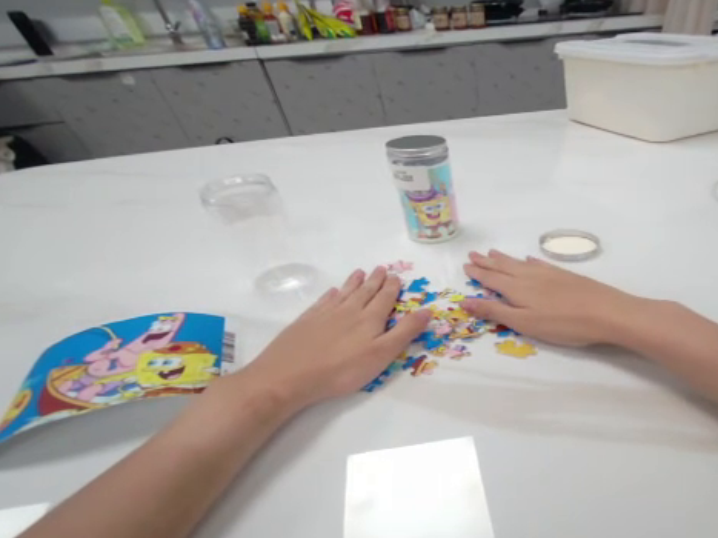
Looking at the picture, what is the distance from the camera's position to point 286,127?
2158mm

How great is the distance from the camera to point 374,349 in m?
0.309

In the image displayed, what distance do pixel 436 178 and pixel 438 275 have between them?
11.3 centimetres

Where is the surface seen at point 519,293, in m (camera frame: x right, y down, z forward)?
(0.113, 0.023, 0.322)

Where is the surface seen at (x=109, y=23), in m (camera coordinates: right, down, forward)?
(-0.987, -1.366, 2.311)

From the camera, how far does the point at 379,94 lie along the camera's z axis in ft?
6.576

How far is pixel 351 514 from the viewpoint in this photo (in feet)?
6.882

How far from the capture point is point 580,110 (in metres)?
0.730

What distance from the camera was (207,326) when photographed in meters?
0.391

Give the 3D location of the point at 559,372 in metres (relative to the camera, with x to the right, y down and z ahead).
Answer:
(0.126, 0.087, 0.282)

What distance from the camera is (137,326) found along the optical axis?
0.384 meters

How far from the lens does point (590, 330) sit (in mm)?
271

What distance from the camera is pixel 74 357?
1.213 ft
